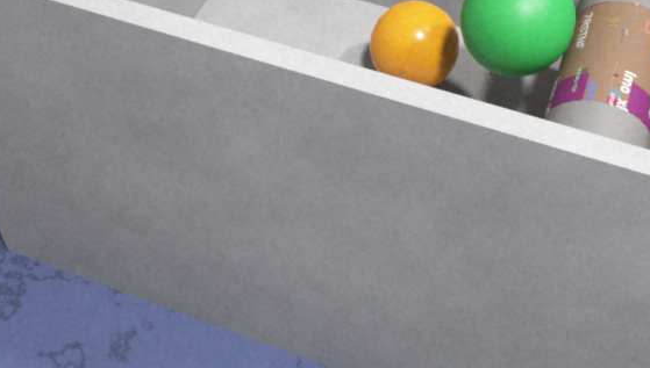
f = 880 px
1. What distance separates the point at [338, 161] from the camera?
34.2 cm or so.
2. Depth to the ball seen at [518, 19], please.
48.4 cm from the camera.
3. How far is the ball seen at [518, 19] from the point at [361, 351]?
It's about 20.0 cm.
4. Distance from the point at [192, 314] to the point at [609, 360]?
The distance is about 23.0 cm.
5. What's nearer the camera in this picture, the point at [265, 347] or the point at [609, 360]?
Should be the point at [609, 360].
